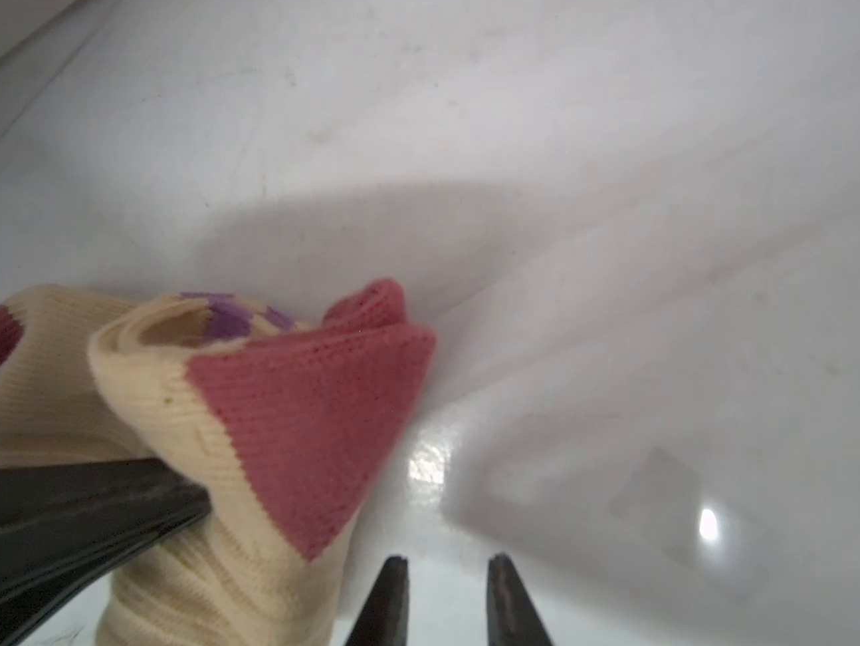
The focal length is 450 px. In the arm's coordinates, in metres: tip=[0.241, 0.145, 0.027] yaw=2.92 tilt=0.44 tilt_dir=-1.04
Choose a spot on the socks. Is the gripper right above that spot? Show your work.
Socks: pixel (250, 419)
Going straight down, the gripper lands at: (460, 532)
Error right in the picture ~ -0.025 m
Error up in the picture ~ 0.038 m
Picture right, in the arm's axes = (cos(yaw), sin(yaw)) = (cos(2.92), sin(2.92)) = (-0.976, 0.220)
Picture up, in the arm's axes = (-sin(yaw), cos(yaw)) = (-0.220, -0.976)
Move = error right * picture right + error up * picture up = -0.025 * (-0.976, 0.220) + 0.038 * (-0.220, -0.976) = (0.016, -0.043) m
New position = tip + move = (0.241, 0.145) + (0.016, -0.043) = (0.257, 0.102) m
Length of the move = sqrt(0.016**2 + (-0.043)**2) = 0.046 m
Lined up (within 0.02 m)? 0.046 >= 0.02, so no
